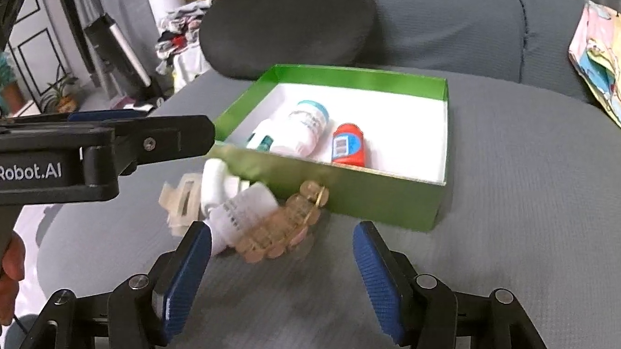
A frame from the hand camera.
How long is the amber bear-shaped bottle near 285,225, as best you can tell? Say it as you would aloud. Ten centimetres.
dist the white bottle near 242,210 to the red bottle near 348,145? Say it as you would aloud. Thirteen centimetres.
What's nearer the camera in this picture, the red bottle near 348,145 or the green box? The green box.
